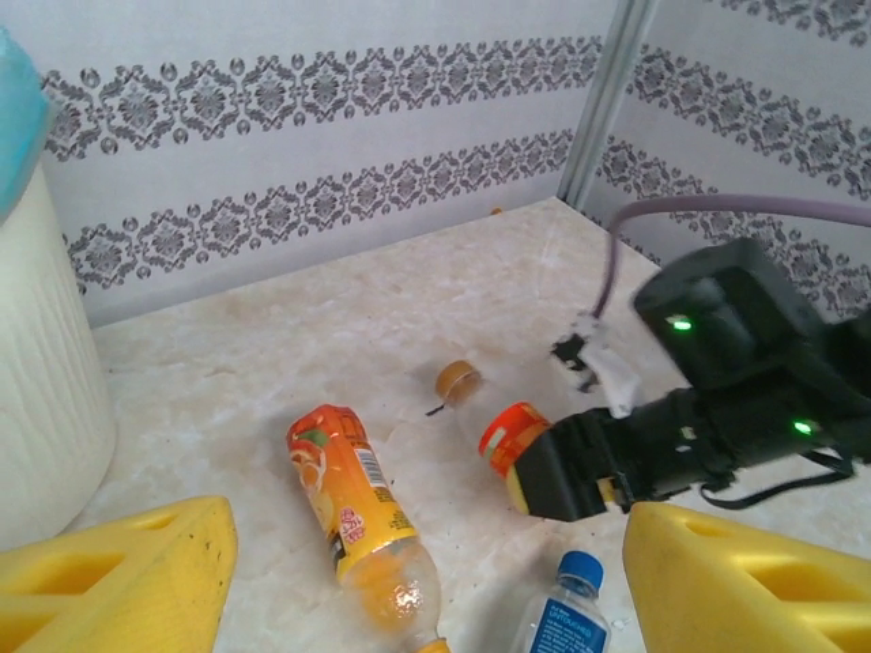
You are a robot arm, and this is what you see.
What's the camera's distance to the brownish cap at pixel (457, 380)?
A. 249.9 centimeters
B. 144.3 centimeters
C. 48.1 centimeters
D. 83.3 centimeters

C

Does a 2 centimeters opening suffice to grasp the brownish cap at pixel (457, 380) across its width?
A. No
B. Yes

A

